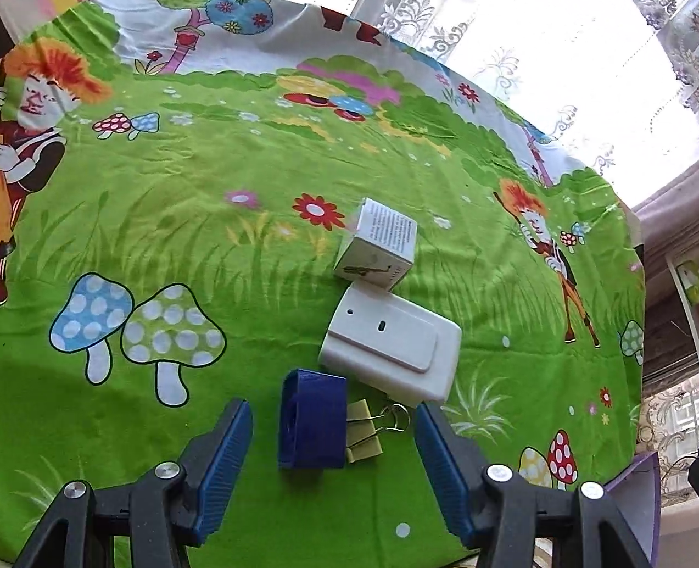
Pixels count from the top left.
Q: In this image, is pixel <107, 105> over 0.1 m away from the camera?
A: Yes
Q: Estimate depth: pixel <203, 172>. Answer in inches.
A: 9 in, roughly.
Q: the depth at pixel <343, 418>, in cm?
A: 16 cm from the camera.
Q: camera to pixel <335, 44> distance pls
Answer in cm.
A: Somewhere near 40 cm.
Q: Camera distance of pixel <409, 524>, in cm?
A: Around 16 cm.
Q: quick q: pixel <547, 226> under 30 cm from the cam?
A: No
